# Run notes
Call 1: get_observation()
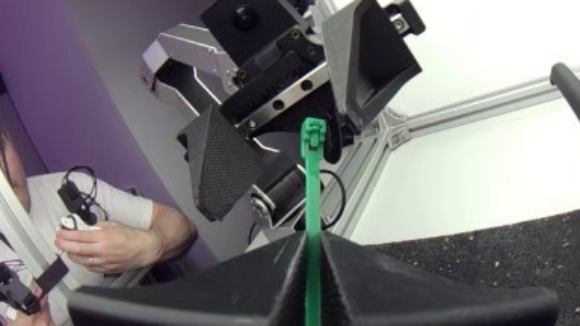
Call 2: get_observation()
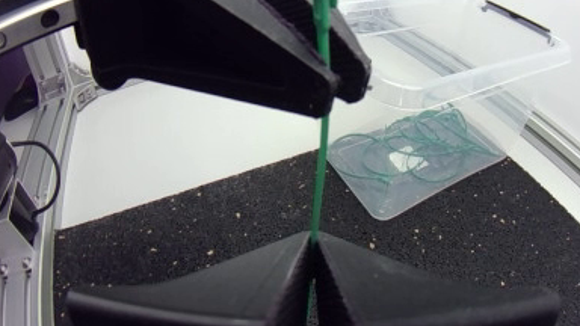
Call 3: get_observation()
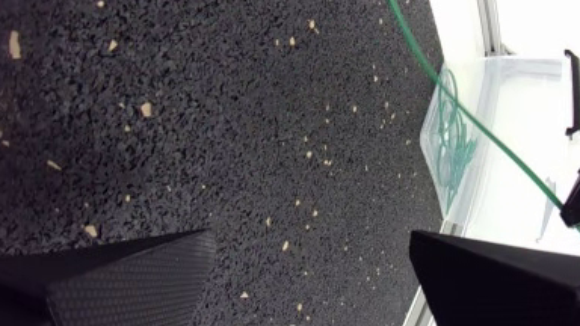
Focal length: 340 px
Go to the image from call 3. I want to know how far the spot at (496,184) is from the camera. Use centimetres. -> 36.1 centimeters
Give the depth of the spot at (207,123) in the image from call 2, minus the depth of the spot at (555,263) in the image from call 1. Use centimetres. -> 25.7 centimeters
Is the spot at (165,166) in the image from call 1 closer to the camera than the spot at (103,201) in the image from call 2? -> no
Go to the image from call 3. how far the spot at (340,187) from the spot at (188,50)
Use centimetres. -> 15.4 centimeters
